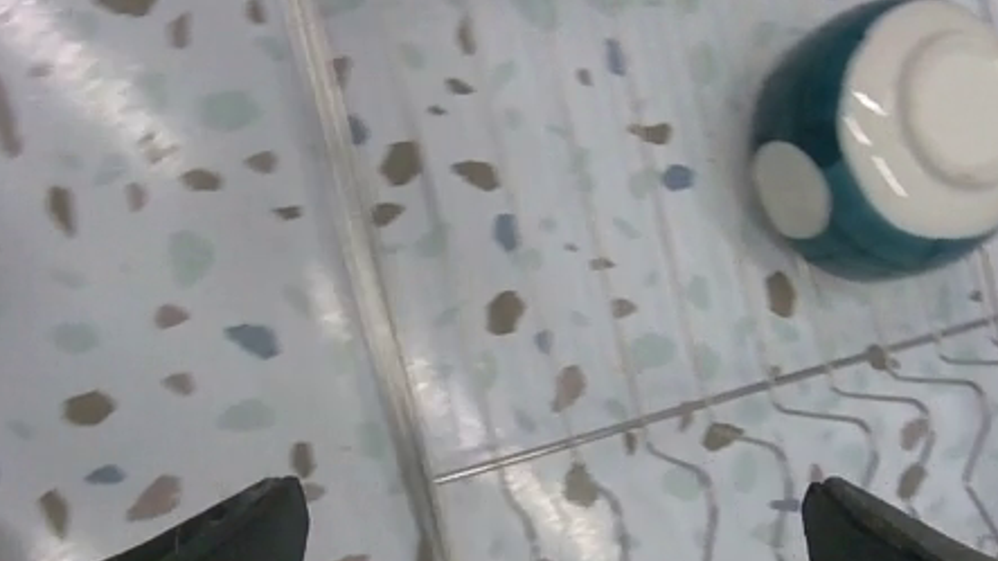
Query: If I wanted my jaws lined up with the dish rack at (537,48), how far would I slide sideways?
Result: Left: 8 mm
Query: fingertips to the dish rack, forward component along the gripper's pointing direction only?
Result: Roughly 259 mm
